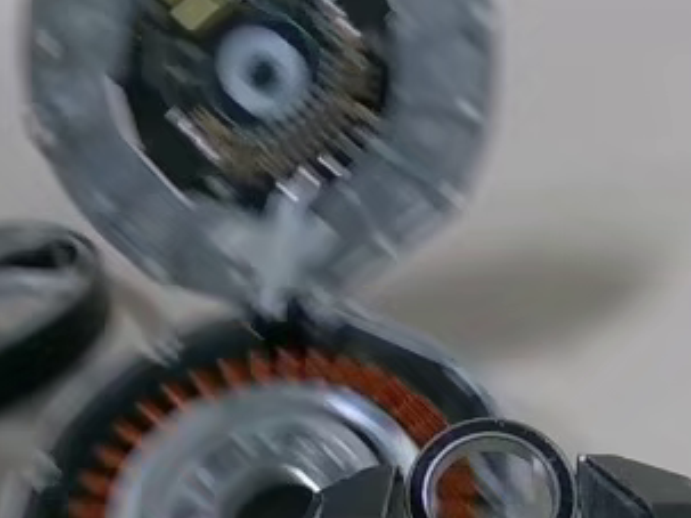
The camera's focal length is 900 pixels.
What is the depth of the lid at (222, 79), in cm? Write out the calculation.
Real size ≈ 8.9 cm
Endpoints: (28, 79), (491, 79)
Size in pixels = 491 - 28 = 463 px
Distance from the camera = focal length × real size / size in pixels = 900 × 8.9 / 463 = 17.3 cm
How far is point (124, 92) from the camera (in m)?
0.173
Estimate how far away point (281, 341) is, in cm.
18.8
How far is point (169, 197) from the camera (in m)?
0.180
